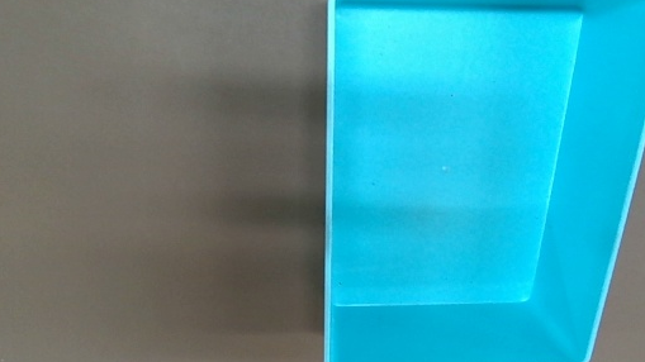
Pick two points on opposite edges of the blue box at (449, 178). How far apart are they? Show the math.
True span ≈ 25.5 cm
Opposite edges: (328, 177), (634, 181)
Apparent span = √((634 − 328)² + (181 − 177)²) = 306 px
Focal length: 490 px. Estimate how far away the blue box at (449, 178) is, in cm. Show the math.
Distance = focal length × true span / apparent span = 490 × 25.5 / 306 = 40.8 cm
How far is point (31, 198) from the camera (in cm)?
45.5
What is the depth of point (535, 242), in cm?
50.5
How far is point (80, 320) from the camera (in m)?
0.51
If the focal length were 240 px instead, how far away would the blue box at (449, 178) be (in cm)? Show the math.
Distance = focal length × true span / apparent span = 240 × 25.5 / 306 = 20.0 cm
